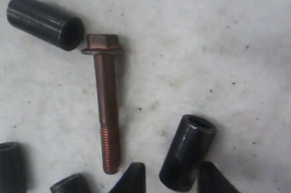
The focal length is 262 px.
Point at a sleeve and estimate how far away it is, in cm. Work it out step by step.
Location: (189, 146)
Edge pixels: (172, 189), (202, 117)
Apparent size = sqrt((202 - 172)**2 + (189 - 117)**2) = 78 px
Actual size ~ 3.7 cm
Depth = focal length * actual size / apparent size = 262 * 3.7 / 78 = 12.4 cm
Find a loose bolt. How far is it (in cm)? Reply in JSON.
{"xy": [106, 103], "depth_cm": 13.1}
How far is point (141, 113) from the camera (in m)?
0.137
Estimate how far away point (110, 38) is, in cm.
12.2
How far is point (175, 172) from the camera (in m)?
0.123
